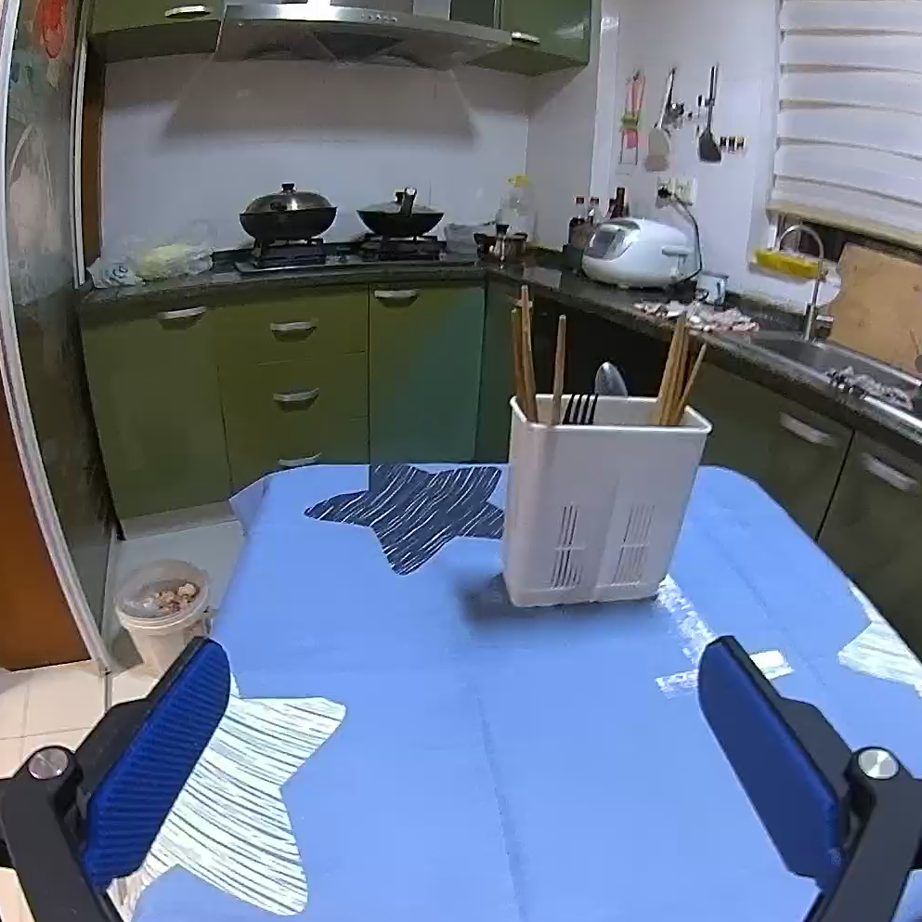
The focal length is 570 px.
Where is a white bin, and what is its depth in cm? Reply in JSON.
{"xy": [595, 510], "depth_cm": 40.6}
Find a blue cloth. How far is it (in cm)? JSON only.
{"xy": [527, 837], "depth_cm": 26.9}
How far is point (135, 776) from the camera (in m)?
0.071
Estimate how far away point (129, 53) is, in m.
1.251
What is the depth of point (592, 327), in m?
1.356
